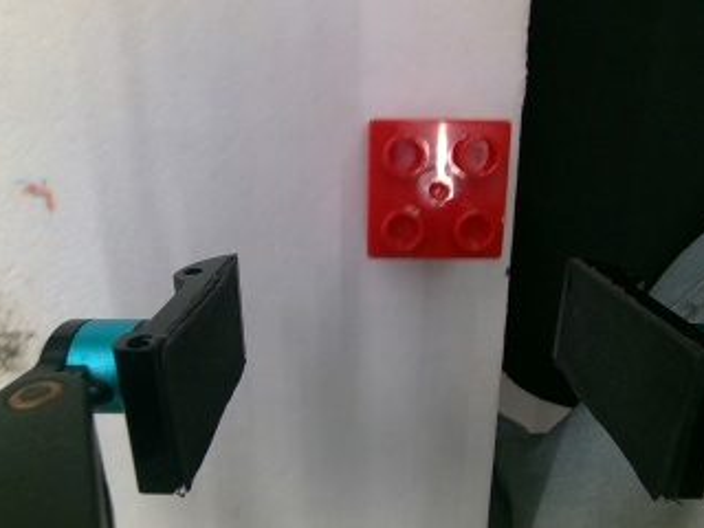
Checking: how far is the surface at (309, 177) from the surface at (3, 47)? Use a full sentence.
As the crow flies, the surface at (309, 177) to the surface at (3, 47) is 0.101 metres.
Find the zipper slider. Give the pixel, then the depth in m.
No zipper slider in view, so I can't say.
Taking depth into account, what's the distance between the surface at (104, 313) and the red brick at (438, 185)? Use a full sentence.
The segment joining the surface at (104, 313) and the red brick at (438, 185) has a length of 0.126 metres.
